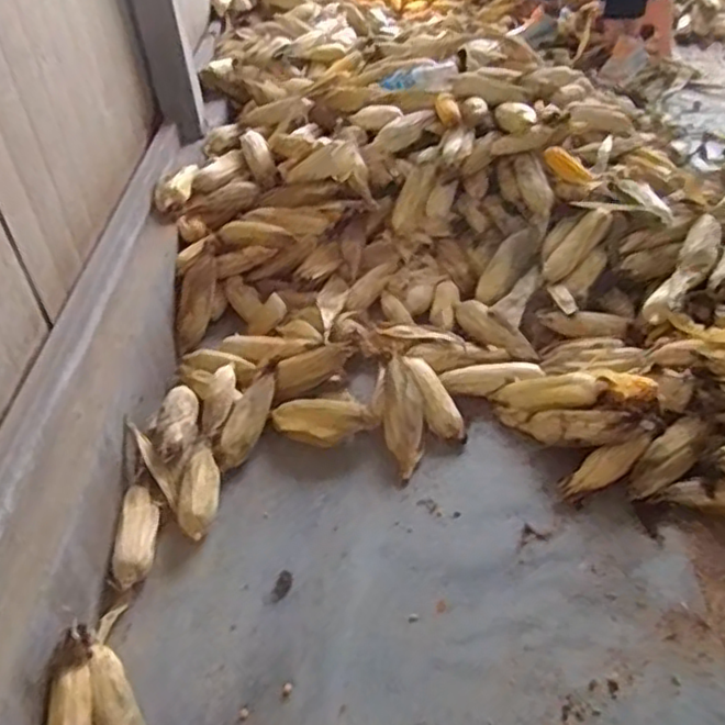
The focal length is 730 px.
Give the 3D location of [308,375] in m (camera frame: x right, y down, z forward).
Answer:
(-0.102, 0.024, 1.374)

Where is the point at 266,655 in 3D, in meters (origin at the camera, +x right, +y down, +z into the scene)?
(-0.137, 0.417, 1.044)

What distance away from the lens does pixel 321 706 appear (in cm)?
98.0

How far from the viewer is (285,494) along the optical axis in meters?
1.255

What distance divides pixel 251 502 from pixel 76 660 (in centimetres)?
37.1

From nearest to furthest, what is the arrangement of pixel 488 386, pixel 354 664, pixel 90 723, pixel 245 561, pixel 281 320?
pixel 90 723, pixel 354 664, pixel 245 561, pixel 488 386, pixel 281 320

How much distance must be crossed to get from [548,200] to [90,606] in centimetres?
115.5

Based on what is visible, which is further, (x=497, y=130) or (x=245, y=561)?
(x=497, y=130)

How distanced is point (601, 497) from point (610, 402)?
0.158 metres

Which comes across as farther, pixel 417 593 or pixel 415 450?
pixel 415 450

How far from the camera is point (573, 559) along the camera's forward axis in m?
1.122

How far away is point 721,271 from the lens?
1.398m

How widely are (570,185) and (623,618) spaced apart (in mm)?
904

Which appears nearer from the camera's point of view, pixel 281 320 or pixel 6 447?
pixel 6 447

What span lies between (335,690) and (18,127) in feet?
3.200

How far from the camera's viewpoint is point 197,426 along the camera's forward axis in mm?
1303

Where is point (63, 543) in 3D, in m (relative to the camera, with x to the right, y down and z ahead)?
(-0.408, 0.246, 0.999)

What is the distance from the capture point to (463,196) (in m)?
1.675

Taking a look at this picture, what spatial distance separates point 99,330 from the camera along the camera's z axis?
1.283 metres

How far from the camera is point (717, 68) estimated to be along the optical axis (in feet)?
7.788

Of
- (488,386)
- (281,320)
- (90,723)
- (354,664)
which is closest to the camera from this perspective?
(90,723)

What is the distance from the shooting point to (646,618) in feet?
3.425

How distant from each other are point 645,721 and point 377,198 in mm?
1138
